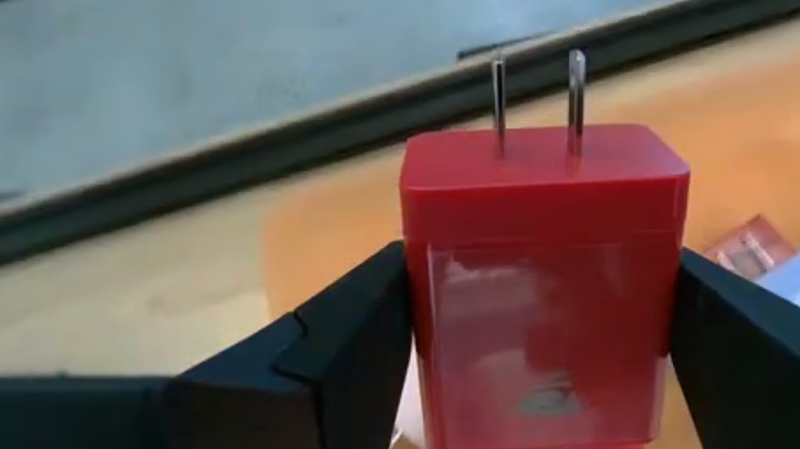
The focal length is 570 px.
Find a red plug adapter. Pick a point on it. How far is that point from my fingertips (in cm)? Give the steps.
Where the fingertips would meet: at (535, 269), depth: about 11.0 cm
Red plug adapter: at (543, 286), depth: about 9.2 cm
Ahead = object depth - fingertip depth = 9.2 - 11.0 = -1.8 cm
Right of the fingertips: about 0.0 cm
Down from the fingertips: about 0.0 cm
Total distance = sqrt(ahead^2 + right^2 + down^2) = sqrt((-1.8)^2 + 0.0^2 + 0.0^2) = 1.8 cm
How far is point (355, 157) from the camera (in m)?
0.28
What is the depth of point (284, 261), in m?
0.22
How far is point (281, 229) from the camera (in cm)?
21.4
